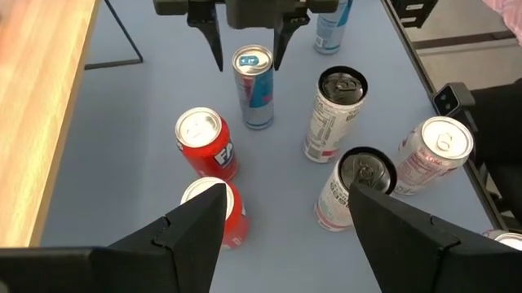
From this vantage point, how far off is the silver can at 435,147? In millimeters, please.
=> 285 mm
How much left-right adjustment before the fingers are lined up with the silver lid at 198,124? In millimeters, please.
=> Left: 86 mm
Which side would I find the red can at 205,146 on relative to my fingers, left or right?
=> Left
